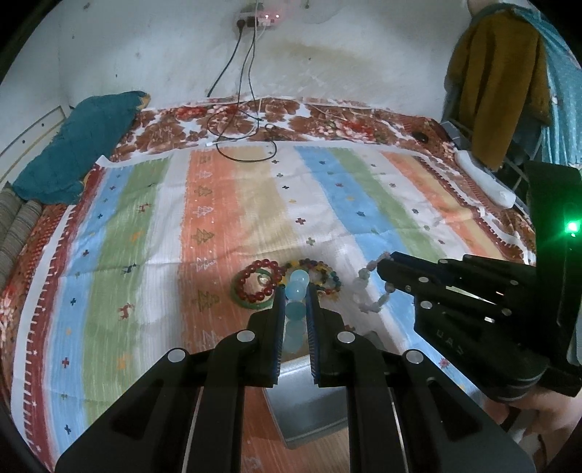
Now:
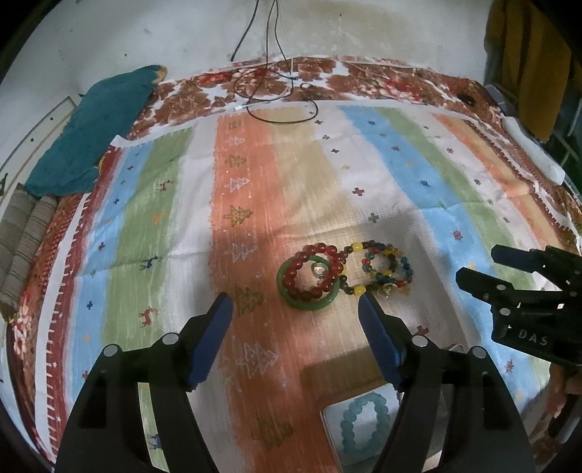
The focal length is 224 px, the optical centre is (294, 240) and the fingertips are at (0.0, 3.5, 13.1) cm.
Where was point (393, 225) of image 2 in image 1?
[326, 247]
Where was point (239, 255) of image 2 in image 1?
[201, 266]
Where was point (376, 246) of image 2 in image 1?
[310, 262]
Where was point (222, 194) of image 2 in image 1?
[191, 219]
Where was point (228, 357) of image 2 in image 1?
[191, 340]
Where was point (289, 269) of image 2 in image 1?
[240, 278]
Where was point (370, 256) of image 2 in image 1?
[305, 270]
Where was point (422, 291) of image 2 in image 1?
[349, 299]
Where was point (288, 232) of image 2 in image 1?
[242, 251]
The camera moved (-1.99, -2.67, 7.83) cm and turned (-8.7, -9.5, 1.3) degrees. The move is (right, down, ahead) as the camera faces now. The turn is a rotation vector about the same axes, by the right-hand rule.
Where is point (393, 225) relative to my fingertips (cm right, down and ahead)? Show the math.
In image 1: (326, 247)
Lens distortion: too large to triangulate
Depth ≈ 29.8 cm
Right of the camera ≈ 14.0 cm
Down from the camera ≈ -2.1 cm
Offset = (right, down, depth) - fingertips = (14.0, -2.1, 29.8) - (0.0, 3.5, 13.1) = (14.0, -5.6, 16.7) cm
Would the fingertips close on that exact spot? no
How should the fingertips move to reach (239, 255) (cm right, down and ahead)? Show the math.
In image 1: (201, 266)
Lens distortion: too large to triangulate
Depth ≈ 27.5 cm
Right of the camera ≈ -7.0 cm
Down from the camera ≈ 1.9 cm
Offset = (right, down, depth) - fingertips = (-7.0, 1.9, 27.5) - (0.0, 3.5, 13.1) = (-7.0, -1.6, 14.4) cm
Would the fingertips close on that exact spot? no
